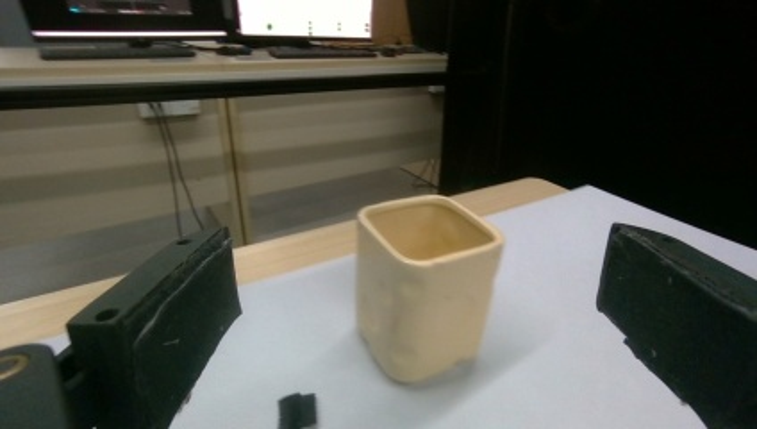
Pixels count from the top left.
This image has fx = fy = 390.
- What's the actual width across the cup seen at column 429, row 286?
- I'd estimate 9.5 cm.
